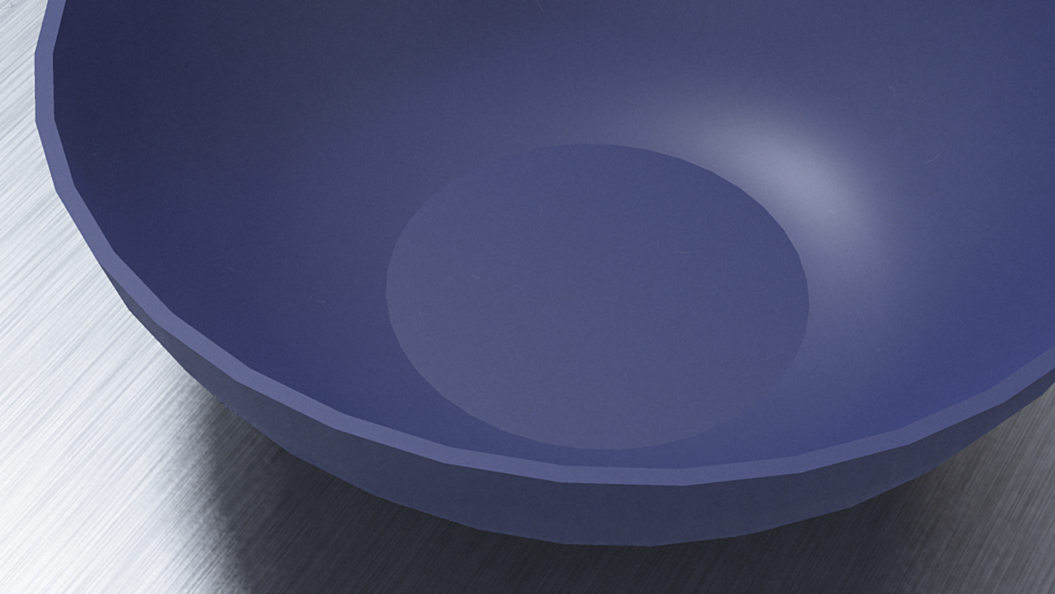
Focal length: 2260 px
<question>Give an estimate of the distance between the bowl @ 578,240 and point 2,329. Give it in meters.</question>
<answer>0.109 meters</answer>
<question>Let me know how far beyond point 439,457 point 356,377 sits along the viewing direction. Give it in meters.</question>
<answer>0.087 meters</answer>
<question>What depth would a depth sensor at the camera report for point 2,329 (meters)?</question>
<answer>0.416 meters</answer>
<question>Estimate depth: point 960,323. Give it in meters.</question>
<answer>0.399 meters</answer>
